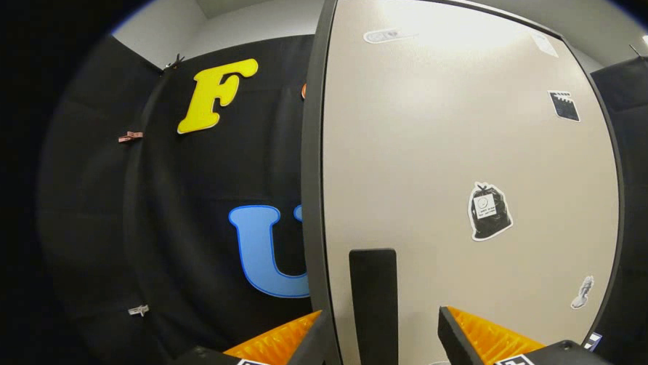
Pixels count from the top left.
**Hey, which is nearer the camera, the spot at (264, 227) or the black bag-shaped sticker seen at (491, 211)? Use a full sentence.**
In the comparison between the spot at (264, 227) and the black bag-shaped sticker seen at (491, 211), the closer to the camera is the black bag-shaped sticker seen at (491, 211).

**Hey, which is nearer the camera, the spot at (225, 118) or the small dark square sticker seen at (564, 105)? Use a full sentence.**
In the comparison between the spot at (225, 118) and the small dark square sticker seen at (564, 105), the closer to the camera is the small dark square sticker seen at (564, 105).

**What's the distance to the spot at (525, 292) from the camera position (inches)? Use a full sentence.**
The spot at (525, 292) sits 4.8 in from the camera.

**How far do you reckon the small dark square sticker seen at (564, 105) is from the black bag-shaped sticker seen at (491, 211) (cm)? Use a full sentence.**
distance from the small dark square sticker seen at (564, 105) to the black bag-shaped sticker seen at (491, 211) is roughly 16.1 cm

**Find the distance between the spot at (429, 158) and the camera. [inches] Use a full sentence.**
In this image, the depth of the spot at (429, 158) is roughly 6.0 in.

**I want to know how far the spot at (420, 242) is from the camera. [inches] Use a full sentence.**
From where the picture was taken, the spot at (420, 242) is about 5.8 in away.

